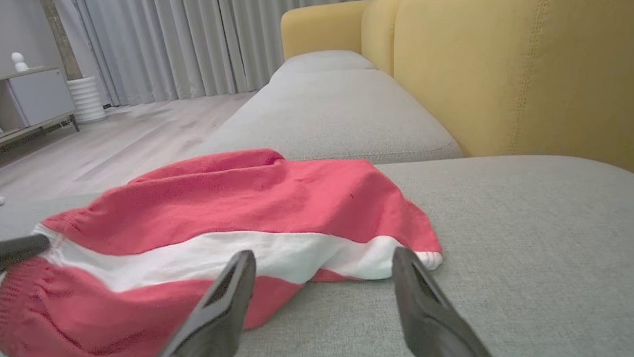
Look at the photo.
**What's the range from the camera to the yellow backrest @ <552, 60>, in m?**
approximately 0.537 metres

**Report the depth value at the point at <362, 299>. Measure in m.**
approximately 0.221 metres

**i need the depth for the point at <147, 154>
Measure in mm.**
approximately 2005 millimetres

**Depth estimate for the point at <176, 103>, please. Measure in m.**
approximately 3.577 metres

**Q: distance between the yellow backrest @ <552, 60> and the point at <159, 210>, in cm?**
approximately 59.2 centimetres

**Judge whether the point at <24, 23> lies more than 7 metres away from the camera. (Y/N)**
N

